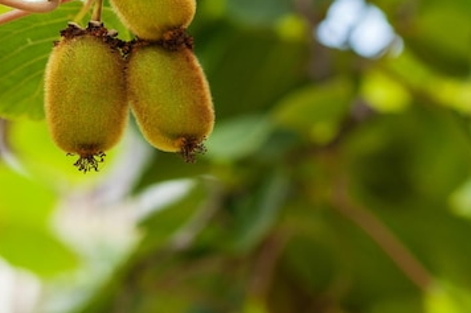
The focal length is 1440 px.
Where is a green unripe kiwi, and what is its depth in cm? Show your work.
Location: (86, 93)
Edge pixels: (86, 171), (87, 25)
Apparent size = sqrt((87 - 86)^2 + (171 - 25)^2) = 146 px
Physical size ≈ 6.4 cm
Distance from the camera = focal length * physical size / apparent size = 1440 * 6.4 / 146 = 63.1 cm
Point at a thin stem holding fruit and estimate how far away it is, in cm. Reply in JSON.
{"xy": [25, 13], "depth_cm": 66.0}
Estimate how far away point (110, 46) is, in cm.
64.5
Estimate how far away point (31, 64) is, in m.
0.744
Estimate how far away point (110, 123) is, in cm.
63.1
